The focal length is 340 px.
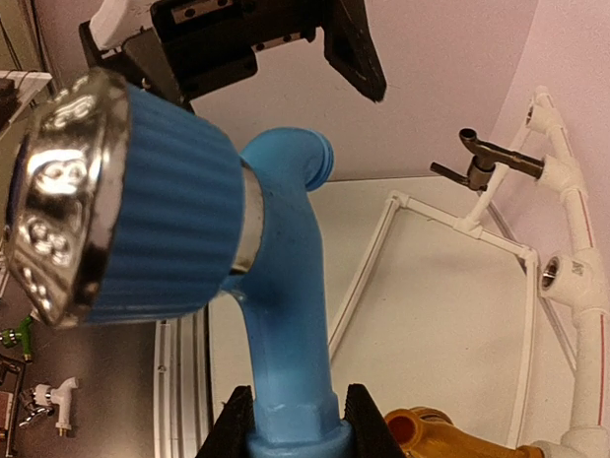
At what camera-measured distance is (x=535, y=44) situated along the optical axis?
1.958 ft

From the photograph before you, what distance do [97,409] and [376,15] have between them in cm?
88.4

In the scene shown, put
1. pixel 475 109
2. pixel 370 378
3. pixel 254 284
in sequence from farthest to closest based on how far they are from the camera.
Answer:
pixel 475 109
pixel 370 378
pixel 254 284

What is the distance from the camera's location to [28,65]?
45.5 cm

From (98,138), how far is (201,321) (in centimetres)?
57.8

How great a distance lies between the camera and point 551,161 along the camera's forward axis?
289mm

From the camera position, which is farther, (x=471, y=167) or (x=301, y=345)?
(x=471, y=167)

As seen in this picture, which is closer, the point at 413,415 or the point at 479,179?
the point at 413,415

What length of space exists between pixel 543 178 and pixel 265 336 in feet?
1.15

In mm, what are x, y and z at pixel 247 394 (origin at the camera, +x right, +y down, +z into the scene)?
(-16, 46, 86)

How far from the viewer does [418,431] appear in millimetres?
129

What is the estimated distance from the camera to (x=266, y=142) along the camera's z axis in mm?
85

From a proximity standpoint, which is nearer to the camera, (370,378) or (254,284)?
(254,284)

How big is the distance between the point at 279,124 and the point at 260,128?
43 millimetres

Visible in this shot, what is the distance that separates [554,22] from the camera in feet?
1.70

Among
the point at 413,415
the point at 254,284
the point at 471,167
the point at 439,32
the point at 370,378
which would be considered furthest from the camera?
the point at 439,32

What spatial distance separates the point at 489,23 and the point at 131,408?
104.0 centimetres

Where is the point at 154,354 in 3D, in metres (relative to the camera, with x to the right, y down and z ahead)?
(-0.261, 0.217, 0.523)

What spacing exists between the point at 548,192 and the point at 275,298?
81.8 centimetres

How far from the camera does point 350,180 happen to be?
2.828ft

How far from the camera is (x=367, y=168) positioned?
0.87 meters

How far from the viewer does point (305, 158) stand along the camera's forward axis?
91mm

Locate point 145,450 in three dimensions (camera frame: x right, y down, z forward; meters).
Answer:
(-0.247, 0.346, 0.411)
